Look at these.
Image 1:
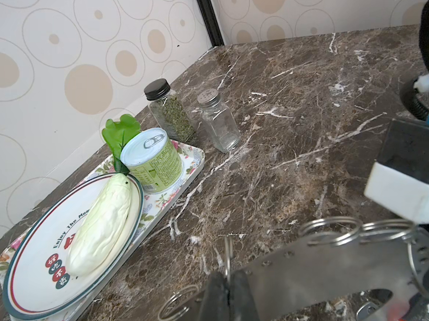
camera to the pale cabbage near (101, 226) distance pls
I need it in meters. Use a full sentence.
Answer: The camera sees the pale cabbage near (101, 226) at a depth of 0.315 meters.
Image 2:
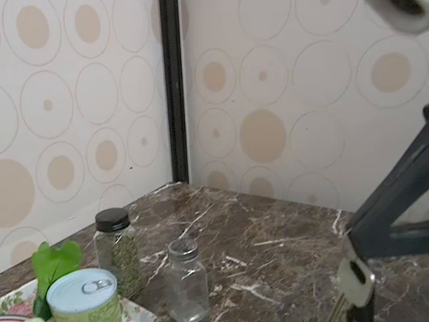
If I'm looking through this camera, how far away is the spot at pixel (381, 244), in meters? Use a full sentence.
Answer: The spot at pixel (381, 244) has a depth from the camera of 0.193 meters.
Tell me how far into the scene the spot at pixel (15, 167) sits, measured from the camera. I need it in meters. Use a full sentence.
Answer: The spot at pixel (15, 167) lies at roughly 0.613 meters from the camera.
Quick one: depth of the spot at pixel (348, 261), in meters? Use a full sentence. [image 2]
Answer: The spot at pixel (348, 261) is at a depth of 0.202 meters.
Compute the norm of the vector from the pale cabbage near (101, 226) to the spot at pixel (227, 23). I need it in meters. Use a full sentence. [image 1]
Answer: The segment joining the pale cabbage near (101, 226) and the spot at pixel (227, 23) has a length of 0.687 meters.
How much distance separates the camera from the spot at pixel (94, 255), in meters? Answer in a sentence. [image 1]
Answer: The distance from the camera to the spot at pixel (94, 255) comes out to 0.302 meters.
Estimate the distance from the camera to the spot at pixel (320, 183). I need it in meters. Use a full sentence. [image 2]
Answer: The spot at pixel (320, 183) is at a depth of 0.793 meters.
